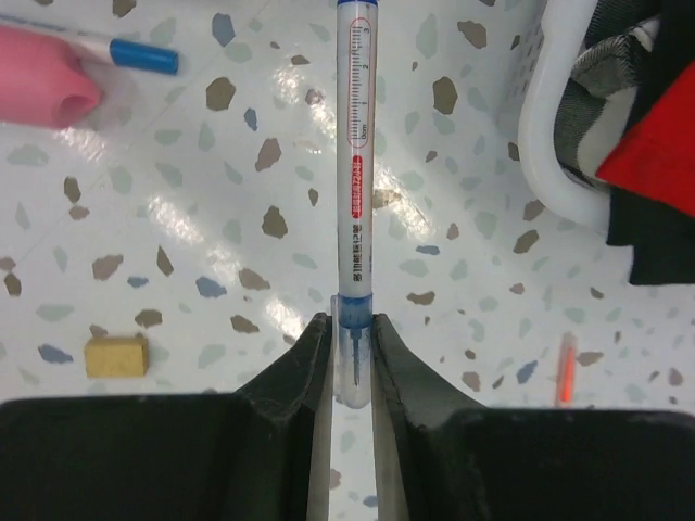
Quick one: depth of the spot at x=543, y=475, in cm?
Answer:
3.0 centimetres
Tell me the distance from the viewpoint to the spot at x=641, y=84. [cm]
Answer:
14.2 centimetres
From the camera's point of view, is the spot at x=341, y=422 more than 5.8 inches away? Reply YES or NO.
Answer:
YES
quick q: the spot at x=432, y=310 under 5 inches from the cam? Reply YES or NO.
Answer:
NO
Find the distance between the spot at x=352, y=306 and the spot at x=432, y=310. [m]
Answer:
0.166 metres
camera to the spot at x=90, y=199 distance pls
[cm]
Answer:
23.7 centimetres
